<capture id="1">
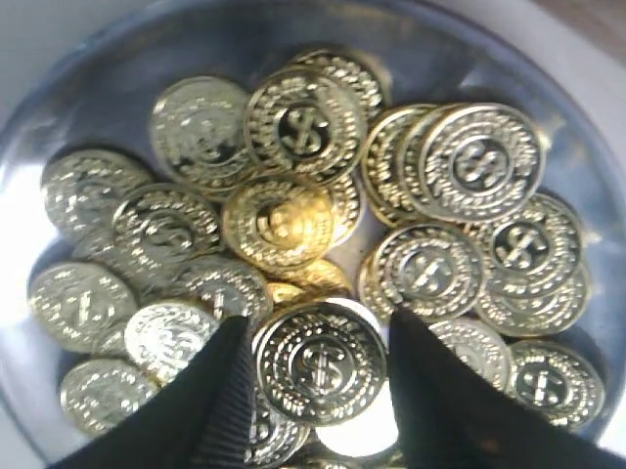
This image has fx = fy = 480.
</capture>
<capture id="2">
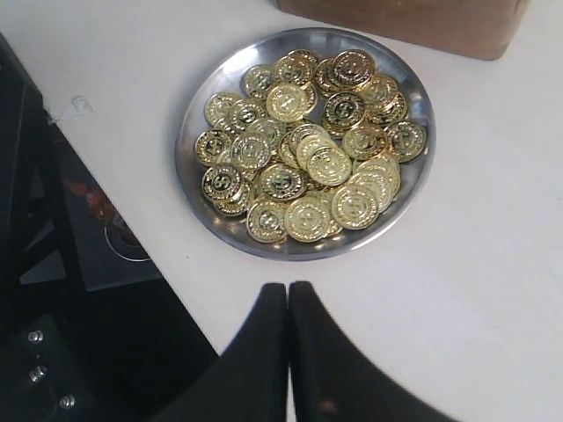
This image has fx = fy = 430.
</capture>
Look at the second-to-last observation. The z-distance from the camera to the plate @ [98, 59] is 128 millimeters.
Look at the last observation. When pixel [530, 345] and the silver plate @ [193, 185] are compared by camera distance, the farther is the silver plate @ [193, 185].
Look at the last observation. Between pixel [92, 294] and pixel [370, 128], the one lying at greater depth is pixel [92, 294].
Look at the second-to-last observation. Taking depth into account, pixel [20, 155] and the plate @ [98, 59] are 36 millimeters apart.
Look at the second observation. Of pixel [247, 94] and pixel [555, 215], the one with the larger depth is pixel [247, 94].
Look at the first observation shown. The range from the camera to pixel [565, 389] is 156 millimeters.
